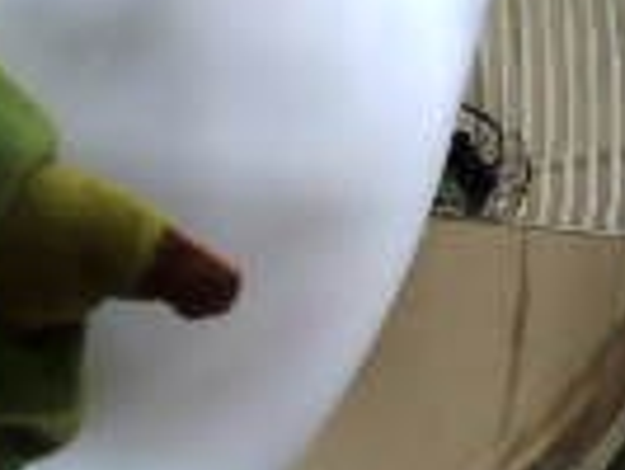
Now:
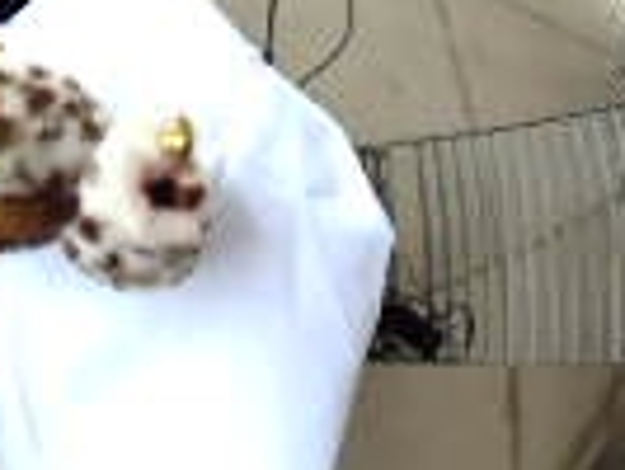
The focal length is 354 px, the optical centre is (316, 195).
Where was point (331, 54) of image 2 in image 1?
out of view
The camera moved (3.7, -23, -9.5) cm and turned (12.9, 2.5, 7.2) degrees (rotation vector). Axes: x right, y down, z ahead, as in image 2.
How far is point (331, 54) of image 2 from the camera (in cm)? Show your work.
In image 1: out of view, so can't triangulate
Depth by eye ~ 108.3 cm
